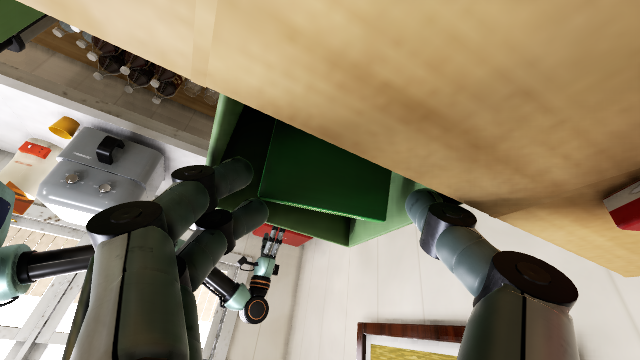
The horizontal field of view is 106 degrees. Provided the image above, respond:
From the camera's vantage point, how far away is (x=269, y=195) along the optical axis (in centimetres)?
13.5

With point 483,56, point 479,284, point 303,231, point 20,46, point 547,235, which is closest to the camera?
point 483,56

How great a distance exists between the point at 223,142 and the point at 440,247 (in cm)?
11.8

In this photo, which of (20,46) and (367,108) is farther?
(20,46)

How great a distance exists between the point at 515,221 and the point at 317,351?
4.060ft

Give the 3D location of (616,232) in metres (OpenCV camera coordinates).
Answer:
(0.129, 0.023, 0.107)

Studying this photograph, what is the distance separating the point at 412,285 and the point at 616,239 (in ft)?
2.387

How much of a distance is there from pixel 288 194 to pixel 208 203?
4.7 cm

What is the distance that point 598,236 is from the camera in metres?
0.112

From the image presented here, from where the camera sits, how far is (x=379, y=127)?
0.073 m

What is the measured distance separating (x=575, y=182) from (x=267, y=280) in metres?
0.738

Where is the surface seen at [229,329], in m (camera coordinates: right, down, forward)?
(-0.467, 0.771, 1.266)

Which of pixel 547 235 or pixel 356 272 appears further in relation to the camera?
pixel 356 272

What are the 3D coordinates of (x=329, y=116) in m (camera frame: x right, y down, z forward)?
(0.003, -0.018, 0.071)

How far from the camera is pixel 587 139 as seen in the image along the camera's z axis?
0.067m

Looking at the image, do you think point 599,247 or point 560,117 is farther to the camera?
point 599,247

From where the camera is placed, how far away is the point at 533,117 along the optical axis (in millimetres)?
63

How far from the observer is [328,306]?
3.741ft

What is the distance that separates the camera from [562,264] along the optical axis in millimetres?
466

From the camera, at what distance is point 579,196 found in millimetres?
88

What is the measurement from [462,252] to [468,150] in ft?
0.119

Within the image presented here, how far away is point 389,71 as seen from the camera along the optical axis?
57mm

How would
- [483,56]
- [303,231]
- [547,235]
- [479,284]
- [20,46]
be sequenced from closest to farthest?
[483,56] < [479,284] < [547,235] < [303,231] < [20,46]
